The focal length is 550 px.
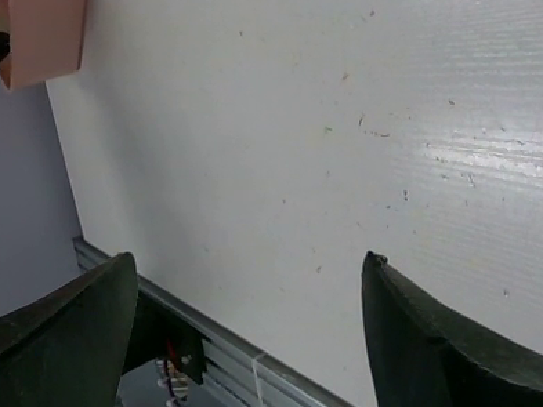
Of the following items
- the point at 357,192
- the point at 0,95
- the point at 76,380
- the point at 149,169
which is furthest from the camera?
the point at 0,95

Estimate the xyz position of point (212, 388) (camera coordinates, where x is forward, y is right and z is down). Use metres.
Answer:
(0.621, -0.068, 0.212)

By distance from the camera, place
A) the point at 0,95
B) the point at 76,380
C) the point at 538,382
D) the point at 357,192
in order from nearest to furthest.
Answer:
the point at 538,382
the point at 76,380
the point at 357,192
the point at 0,95

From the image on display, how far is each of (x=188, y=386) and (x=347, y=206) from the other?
0.416 m

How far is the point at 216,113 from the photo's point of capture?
44.9 centimetres

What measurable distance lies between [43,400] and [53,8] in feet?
1.838

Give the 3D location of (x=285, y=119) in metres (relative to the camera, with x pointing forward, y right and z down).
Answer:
(0.380, 0.010, -0.059)

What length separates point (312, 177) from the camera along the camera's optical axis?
1.230ft

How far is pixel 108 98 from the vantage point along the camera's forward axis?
2.032 feet

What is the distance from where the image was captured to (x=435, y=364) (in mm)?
80

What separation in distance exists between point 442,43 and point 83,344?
0.748ft

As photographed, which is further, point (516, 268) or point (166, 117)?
point (166, 117)

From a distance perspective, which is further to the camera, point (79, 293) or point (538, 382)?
point (79, 293)

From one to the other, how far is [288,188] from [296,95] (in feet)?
0.235

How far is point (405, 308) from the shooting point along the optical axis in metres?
0.101

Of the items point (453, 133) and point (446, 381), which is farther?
point (453, 133)

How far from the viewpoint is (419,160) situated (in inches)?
11.79

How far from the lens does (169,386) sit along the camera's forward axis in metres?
0.714

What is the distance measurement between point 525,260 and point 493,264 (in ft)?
0.060

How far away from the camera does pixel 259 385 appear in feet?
1.718

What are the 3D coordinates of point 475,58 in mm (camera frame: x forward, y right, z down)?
(255, 97, -69)

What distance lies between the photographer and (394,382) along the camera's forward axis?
10.7cm

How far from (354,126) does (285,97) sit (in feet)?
0.212
